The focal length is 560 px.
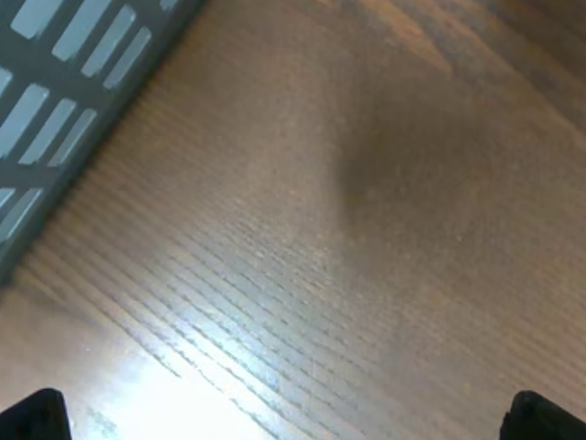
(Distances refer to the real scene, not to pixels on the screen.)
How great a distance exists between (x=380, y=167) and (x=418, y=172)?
0.056 ft

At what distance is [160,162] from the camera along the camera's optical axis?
260 mm

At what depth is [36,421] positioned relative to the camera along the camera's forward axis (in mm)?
87

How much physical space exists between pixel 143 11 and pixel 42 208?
95 millimetres

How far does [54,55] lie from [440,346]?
0.628 feet

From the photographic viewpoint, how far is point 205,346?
25.6 cm

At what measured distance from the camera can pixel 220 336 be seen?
255 millimetres

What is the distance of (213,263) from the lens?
25.6 cm

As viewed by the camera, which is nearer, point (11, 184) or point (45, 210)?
point (11, 184)

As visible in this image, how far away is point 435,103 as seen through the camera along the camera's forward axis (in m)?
0.252

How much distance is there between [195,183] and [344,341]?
0.099m

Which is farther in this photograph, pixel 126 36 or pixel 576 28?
pixel 576 28

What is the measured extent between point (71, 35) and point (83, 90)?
0.032m

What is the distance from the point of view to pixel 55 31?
0.503ft

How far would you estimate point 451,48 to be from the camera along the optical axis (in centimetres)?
25.2

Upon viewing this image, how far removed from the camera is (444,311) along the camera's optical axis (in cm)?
24.9

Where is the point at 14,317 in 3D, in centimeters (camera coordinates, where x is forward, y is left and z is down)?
(26.2, 13.3, 4.7)

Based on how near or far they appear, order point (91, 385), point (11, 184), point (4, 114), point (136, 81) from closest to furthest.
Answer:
1. point (4, 114)
2. point (11, 184)
3. point (136, 81)
4. point (91, 385)

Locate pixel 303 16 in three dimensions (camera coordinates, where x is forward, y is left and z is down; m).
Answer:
(0.257, -0.005, -0.094)

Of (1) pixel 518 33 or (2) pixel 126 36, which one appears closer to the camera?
(2) pixel 126 36

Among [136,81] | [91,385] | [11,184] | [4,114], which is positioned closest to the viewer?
[4,114]

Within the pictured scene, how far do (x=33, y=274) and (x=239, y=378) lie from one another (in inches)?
4.34

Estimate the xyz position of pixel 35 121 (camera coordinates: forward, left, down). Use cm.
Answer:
(17.3, 8.1, -3.1)
